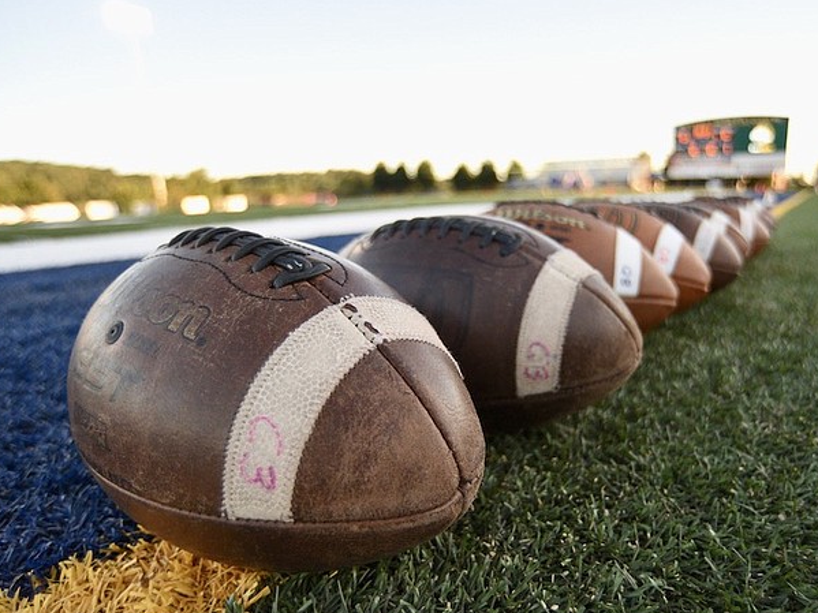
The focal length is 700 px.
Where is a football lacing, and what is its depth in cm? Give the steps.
Position in the image: (260, 249)
Edge pixels: (178, 234), (325, 272)
Apparent span = √((325 − 178)² + (272 − 234)²) = 152 px
Actual span ≈ 8.5 cm
Distance = focal length × actual span / apparent span = 700 × 8.5 / 152 = 39.1 cm
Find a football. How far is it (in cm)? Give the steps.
Position in the image: (272, 404)
Edge pixels: (79, 335), (477, 482)
Apparent span = √((477 − 79)² + (482 − 335)²) = 424 px
Actual span ≈ 21.3 cm
Distance = focal length × actual span / apparent span = 700 × 21.3 / 424 = 35.2 cm
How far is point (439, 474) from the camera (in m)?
0.359
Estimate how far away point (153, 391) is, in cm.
35.2
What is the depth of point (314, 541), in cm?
34.1
